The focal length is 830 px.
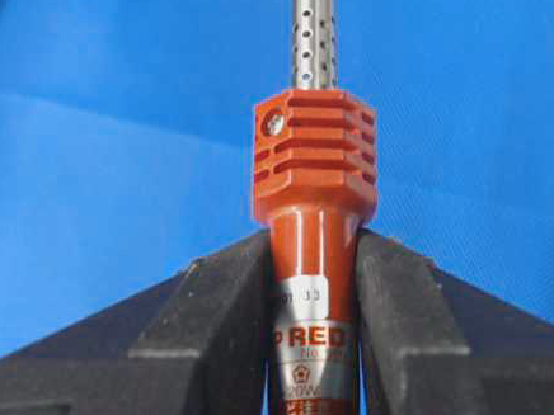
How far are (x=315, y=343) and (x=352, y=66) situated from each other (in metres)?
0.141

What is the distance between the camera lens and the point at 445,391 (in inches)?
3.00

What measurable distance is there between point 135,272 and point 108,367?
0.178m

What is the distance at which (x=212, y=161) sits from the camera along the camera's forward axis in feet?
0.866

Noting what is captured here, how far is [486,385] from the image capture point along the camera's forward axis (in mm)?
77

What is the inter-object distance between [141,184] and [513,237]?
4.60 inches

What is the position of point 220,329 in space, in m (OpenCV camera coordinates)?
(-0.007, 0.014, 0.096)

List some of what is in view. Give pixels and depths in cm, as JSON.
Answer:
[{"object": "soldering iron", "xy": [310, 292], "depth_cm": 14.5}]

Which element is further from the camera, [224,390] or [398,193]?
[398,193]

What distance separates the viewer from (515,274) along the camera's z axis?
0.775 ft

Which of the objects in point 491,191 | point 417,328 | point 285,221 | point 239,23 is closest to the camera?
point 417,328

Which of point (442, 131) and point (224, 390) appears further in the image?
point (442, 131)

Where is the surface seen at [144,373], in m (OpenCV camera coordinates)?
(-0.013, 0.016, 0.081)

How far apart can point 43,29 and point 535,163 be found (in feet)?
0.561

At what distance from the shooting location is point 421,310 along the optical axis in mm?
99

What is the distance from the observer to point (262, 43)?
0.273m

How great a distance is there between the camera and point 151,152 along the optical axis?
26.9 centimetres

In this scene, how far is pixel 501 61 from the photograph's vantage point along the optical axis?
0.841 ft
